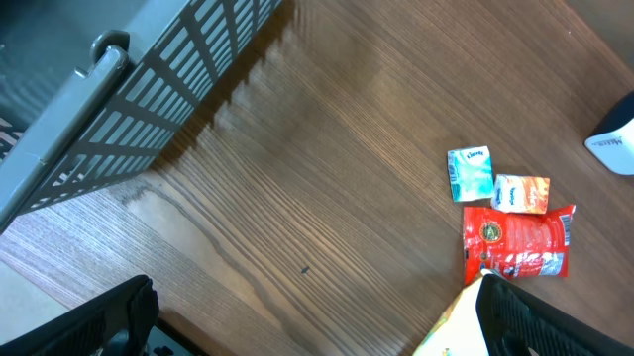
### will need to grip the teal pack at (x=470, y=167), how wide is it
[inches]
2.2 in

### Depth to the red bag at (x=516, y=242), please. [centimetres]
44.6 cm

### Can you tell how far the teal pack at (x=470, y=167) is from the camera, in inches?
17.3 in

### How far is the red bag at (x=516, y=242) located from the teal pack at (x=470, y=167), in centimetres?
12.6 cm

